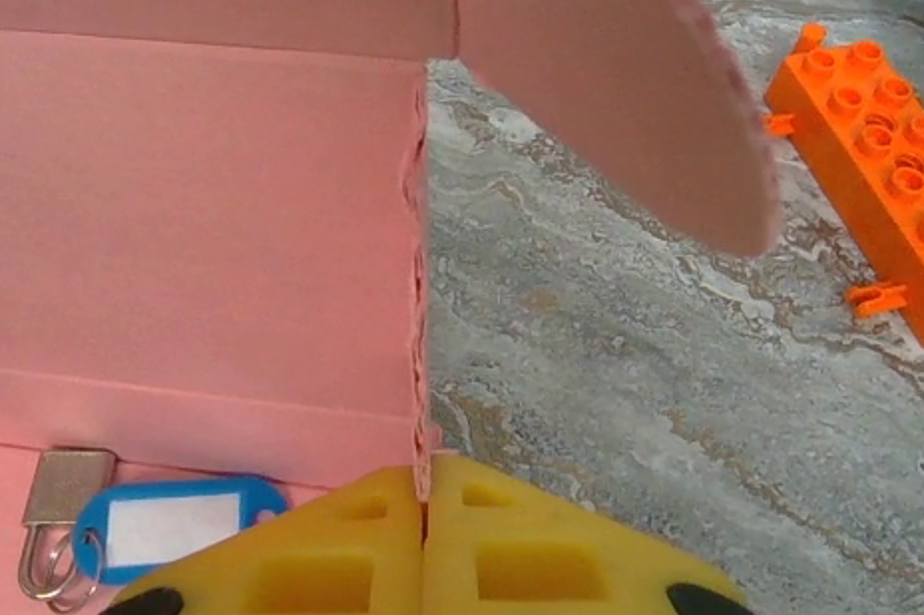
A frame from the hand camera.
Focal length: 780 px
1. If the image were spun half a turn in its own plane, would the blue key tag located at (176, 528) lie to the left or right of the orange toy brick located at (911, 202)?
right
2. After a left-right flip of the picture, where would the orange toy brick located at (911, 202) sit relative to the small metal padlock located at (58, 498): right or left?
left
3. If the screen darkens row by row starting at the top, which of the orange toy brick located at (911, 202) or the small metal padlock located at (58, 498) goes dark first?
the orange toy brick
